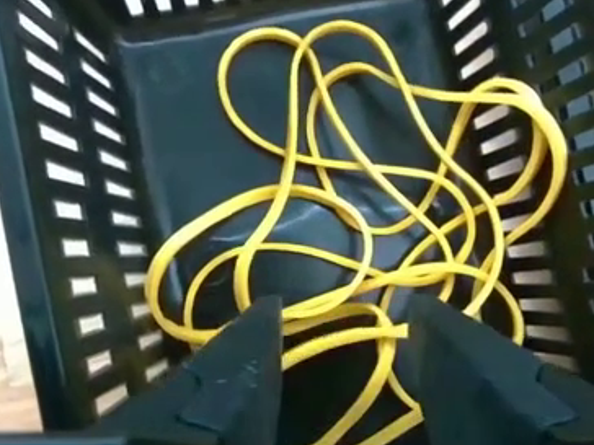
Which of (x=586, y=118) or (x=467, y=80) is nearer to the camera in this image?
(x=586, y=118)

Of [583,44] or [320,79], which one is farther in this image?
[320,79]

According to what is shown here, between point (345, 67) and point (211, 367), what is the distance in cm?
9.4

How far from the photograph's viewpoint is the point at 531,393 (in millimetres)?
66

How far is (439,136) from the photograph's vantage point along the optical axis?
14.3cm

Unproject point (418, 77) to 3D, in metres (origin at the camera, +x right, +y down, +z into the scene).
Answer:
(0.033, -0.039, 0.145)

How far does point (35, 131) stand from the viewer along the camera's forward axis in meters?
0.093

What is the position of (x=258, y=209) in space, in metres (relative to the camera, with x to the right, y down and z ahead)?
(-0.010, -0.003, 0.139)

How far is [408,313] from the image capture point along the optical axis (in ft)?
0.447

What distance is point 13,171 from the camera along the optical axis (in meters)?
0.086

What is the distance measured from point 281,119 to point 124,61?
0.043 metres

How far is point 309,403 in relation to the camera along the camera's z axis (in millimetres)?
136

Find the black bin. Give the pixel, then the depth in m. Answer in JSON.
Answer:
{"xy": [351, 15], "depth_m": 0.146}

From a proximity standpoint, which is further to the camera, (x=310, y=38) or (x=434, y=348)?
(x=310, y=38)

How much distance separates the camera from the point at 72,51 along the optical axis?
4.55 inches

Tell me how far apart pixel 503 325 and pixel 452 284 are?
0.060ft

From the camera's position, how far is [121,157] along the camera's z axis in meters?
0.128

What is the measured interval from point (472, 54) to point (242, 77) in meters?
0.060
